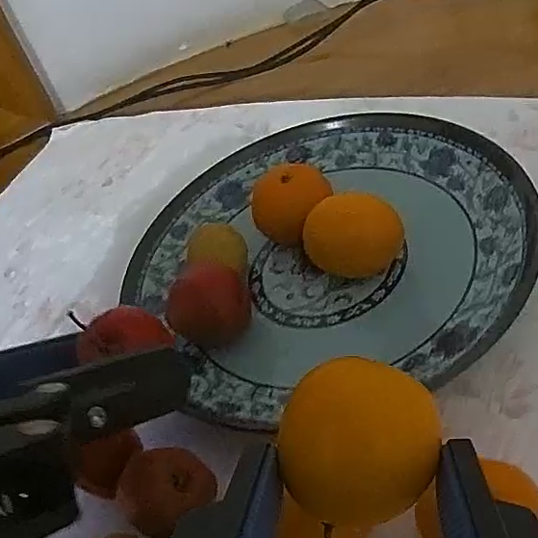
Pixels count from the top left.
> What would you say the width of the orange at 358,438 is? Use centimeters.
It measures about 3.1 cm.
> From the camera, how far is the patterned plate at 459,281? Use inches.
The camera is 8.7 in from the patterned plate at 459,281.
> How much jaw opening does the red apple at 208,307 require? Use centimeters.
It's about 3.3 cm across.
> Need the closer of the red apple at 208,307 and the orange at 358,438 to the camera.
The nearer one is the orange.
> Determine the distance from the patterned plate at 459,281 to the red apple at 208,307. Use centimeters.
Roughly 9.2 cm in a straight line.
